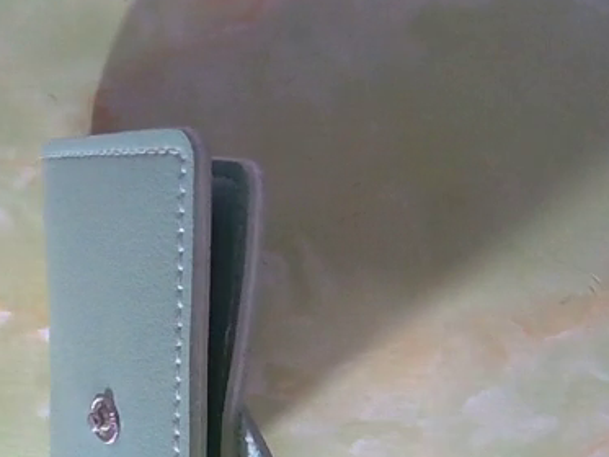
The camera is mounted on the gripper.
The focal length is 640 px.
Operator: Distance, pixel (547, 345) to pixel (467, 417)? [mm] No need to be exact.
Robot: 24
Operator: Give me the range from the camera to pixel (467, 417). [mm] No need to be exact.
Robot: 145
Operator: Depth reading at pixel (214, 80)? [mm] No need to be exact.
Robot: 150
